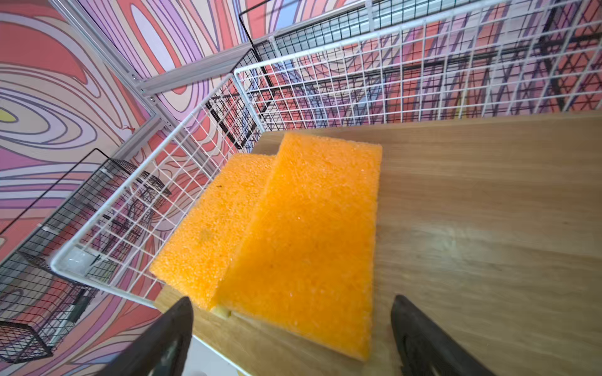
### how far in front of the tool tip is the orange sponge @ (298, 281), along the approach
Approximately 1.4 cm.

